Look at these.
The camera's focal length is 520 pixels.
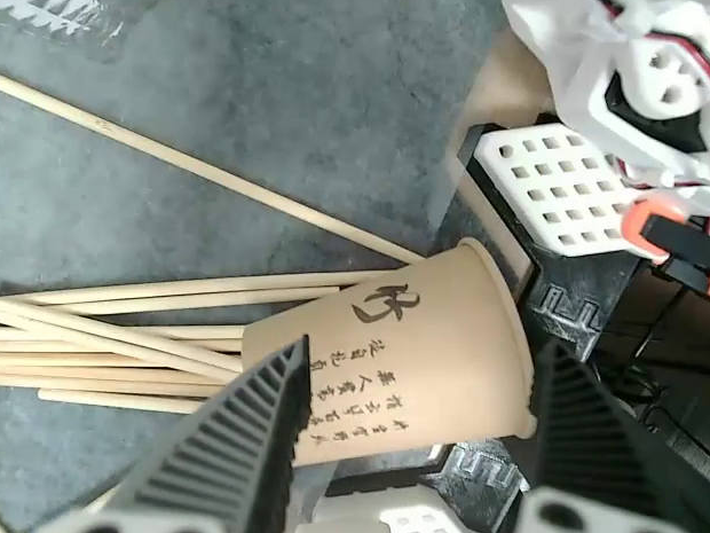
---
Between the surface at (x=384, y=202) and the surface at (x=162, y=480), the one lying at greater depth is the surface at (x=384, y=202).
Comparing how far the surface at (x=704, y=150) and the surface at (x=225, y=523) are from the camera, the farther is the surface at (x=704, y=150).
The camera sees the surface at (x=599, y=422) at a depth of 0.094 m.
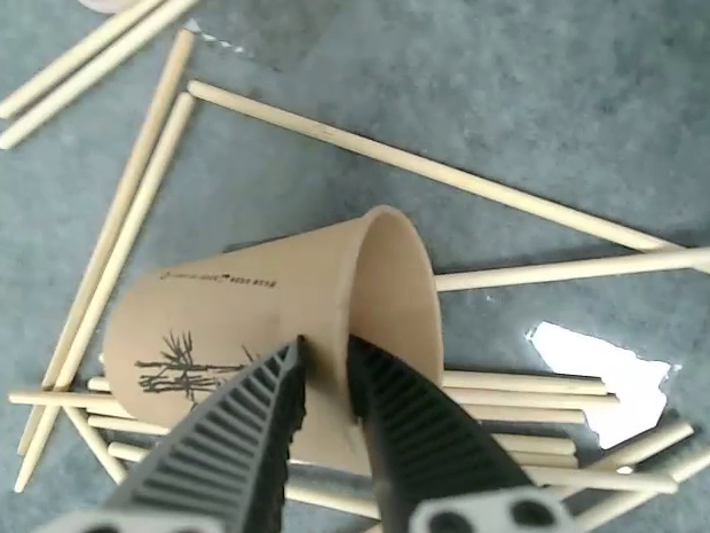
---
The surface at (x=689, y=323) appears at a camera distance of 0.188 m.
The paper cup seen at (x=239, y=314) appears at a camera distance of 0.160 m.
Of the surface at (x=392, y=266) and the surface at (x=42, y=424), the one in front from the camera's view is the surface at (x=392, y=266).
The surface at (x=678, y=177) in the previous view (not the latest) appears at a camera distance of 0.148 m.
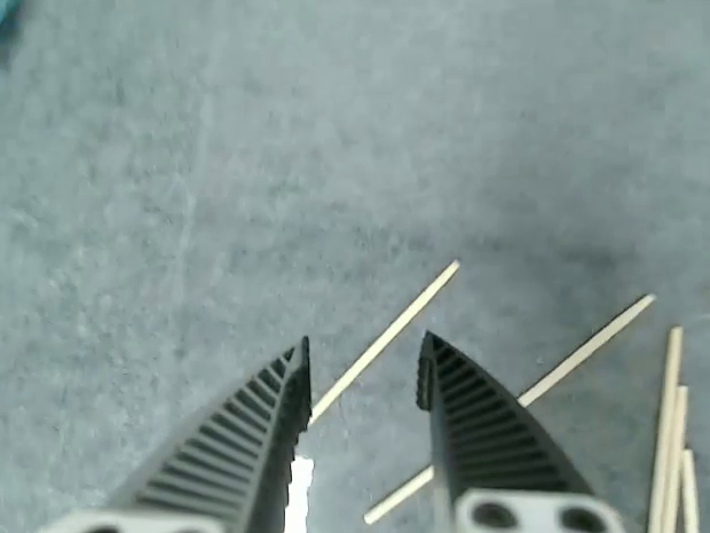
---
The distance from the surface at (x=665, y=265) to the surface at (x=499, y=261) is 0.089 m.
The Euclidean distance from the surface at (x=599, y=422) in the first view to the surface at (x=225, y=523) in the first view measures 0.066 m.
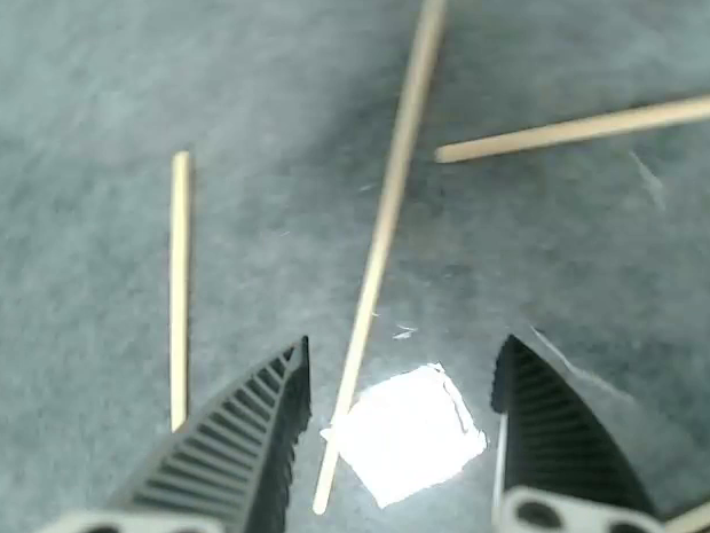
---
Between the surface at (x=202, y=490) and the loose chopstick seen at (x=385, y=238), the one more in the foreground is the surface at (x=202, y=490).
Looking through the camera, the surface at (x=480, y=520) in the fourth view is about 0.198 m away.
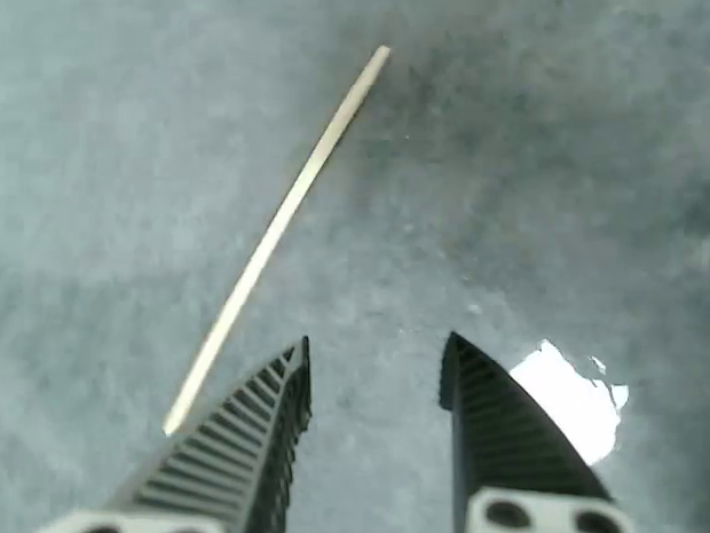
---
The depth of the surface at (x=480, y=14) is 0.184 m.
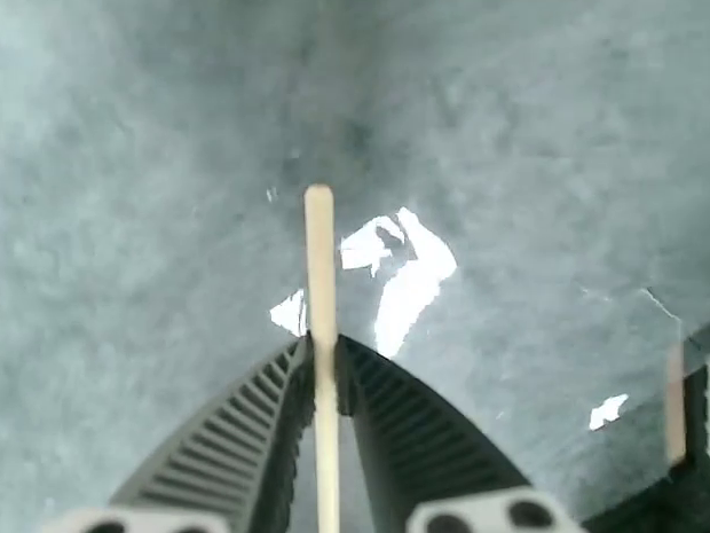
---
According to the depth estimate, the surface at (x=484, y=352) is 0.172 m from the camera.
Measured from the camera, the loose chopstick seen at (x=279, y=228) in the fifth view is 0.218 m away.
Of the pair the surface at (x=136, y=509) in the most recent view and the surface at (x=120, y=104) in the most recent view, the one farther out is the surface at (x=120, y=104) in the most recent view.
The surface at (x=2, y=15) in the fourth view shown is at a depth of 0.201 m.
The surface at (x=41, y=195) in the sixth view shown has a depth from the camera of 0.146 m.
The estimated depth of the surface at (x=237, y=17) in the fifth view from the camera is 0.212 m.
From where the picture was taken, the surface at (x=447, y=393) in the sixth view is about 0.180 m away.
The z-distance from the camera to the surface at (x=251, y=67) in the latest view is 0.130 m.
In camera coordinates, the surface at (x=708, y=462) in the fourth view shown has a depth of 0.183 m.
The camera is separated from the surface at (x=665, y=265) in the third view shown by 0.284 m.
